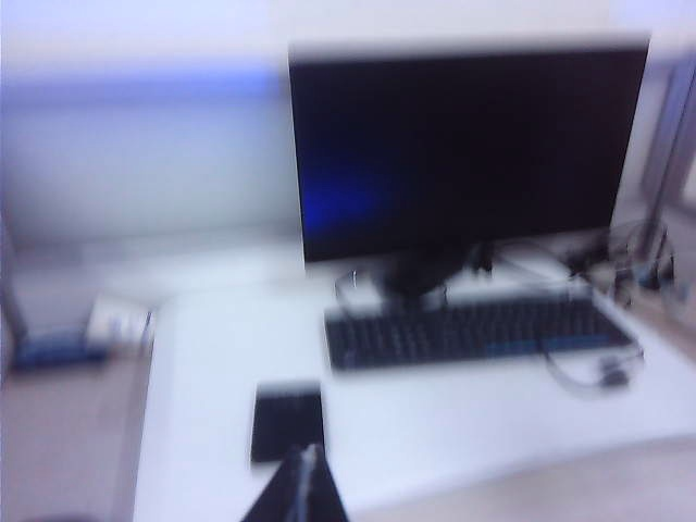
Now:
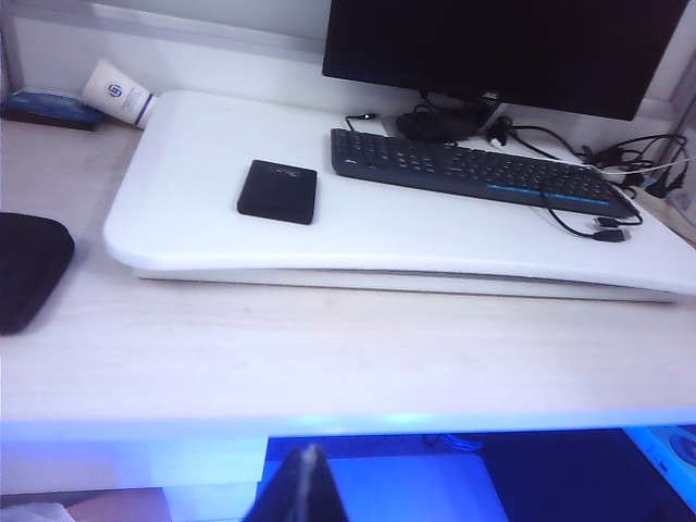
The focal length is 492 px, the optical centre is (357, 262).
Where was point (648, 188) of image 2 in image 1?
[641, 281]
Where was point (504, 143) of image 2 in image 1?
[490, 270]
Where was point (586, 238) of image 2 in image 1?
[592, 389]
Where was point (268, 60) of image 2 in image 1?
[252, 250]
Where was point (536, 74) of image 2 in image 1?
[506, 213]
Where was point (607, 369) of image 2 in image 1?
out of view
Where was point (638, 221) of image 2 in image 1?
[640, 351]
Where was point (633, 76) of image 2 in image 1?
[599, 192]
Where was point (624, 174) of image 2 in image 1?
[614, 272]
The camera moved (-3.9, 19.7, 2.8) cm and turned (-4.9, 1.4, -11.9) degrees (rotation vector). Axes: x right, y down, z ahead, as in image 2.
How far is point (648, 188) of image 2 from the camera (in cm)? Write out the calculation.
Same point in image 1: (641, 281)
Lens distortion: small
With the camera's turn undone = (641, 281) rotated by (4.9, -1.4, 11.9) degrees = (619, 295)
Shift in y = 295 - 188 = 107 px
Pixels from centre = 295 - 262 = 33 px
Depth = (focal length * move down - pixels from centre * move ahead) / shift = (492 * 19.7 - 33 * 2.8) / 107 = (9692.4 - 92.4) / 107 = 9600 / 107 = 89.7 cm
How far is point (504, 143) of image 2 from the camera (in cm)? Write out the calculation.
Same point in image 1: (490, 270)
Lens distortion: small
With the camera's turn undone = (490, 270) rotated by (4.9, -1.4, 11.9) degrees = (477, 254)
Shift in y = 254 - 143 = 111 px
Pixels from centre = 254 - 262 = -8 px
Depth = (focal length * move down - pixels from centre * move ahead) / shift = (492 * 19.7 - (-8) * 2.8) / 111 = (9692.4 - (-22.4)) / 111 = 9714.8 / 111 = 87.5 cm
